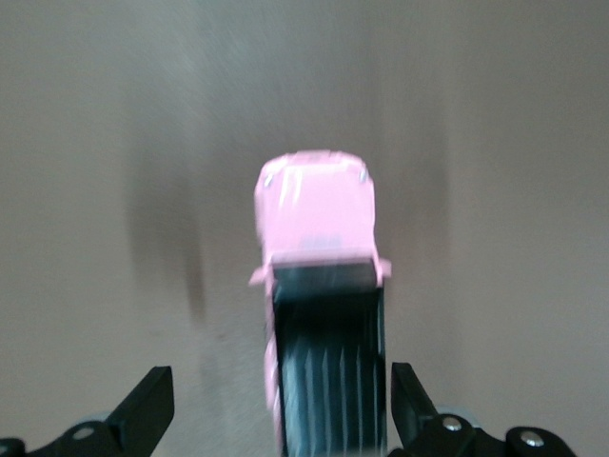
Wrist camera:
The straight-line distance between the gripper tips and the pink jeep toy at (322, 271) is 2.2 inches.
